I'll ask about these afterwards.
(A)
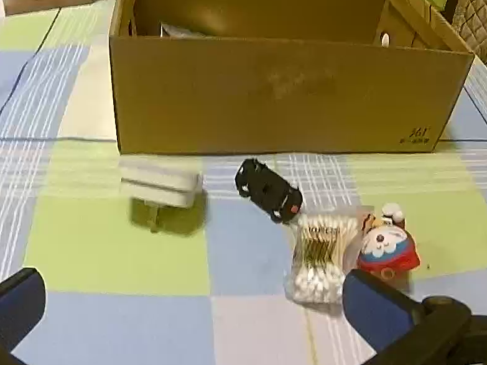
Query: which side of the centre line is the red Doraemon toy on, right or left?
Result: Right
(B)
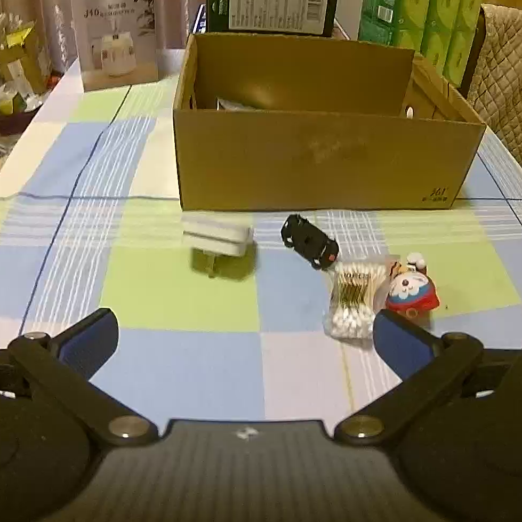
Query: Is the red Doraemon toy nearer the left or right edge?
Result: Right
